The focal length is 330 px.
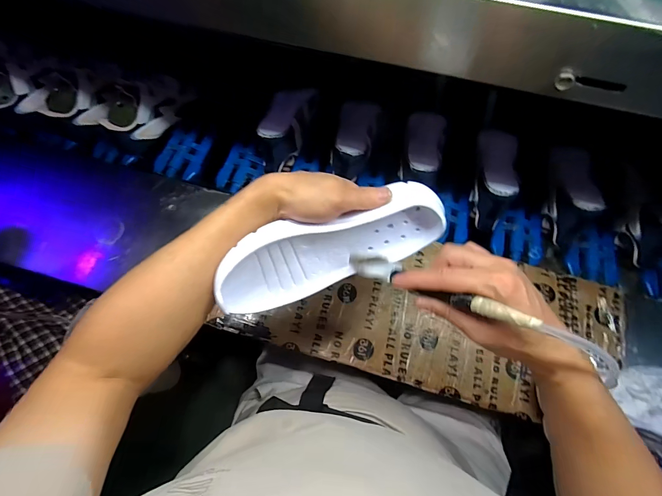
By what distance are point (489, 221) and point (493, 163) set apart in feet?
0.36

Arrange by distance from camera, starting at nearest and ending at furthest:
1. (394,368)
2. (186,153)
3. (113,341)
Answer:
(113,341) < (394,368) < (186,153)

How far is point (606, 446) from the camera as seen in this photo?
10.74 inches

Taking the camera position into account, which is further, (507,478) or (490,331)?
(507,478)

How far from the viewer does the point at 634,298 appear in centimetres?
56.9

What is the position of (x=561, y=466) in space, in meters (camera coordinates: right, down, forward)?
(0.214, 0.203, 0.309)

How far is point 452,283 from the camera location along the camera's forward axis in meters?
0.28

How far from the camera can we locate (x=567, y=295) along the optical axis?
1.877 ft

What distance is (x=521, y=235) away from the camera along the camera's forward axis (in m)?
0.65

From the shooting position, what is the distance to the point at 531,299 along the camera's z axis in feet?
0.89

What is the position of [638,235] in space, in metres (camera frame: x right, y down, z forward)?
(0.546, -0.021, 0.591)

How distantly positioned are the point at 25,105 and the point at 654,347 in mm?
1268

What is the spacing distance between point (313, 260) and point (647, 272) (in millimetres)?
662

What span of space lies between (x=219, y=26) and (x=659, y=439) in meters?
1.03

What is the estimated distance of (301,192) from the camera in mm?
320

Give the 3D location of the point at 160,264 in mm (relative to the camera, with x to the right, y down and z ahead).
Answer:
(-159, 16, 309)

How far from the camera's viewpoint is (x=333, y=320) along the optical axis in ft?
1.80

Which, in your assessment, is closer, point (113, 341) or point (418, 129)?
point (113, 341)

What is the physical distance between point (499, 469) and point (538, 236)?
0.42m

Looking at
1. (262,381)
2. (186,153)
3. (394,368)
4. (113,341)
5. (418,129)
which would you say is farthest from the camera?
(186,153)

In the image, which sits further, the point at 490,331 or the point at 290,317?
the point at 290,317

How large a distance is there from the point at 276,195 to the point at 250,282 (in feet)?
0.32

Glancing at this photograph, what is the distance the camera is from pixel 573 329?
0.55 metres
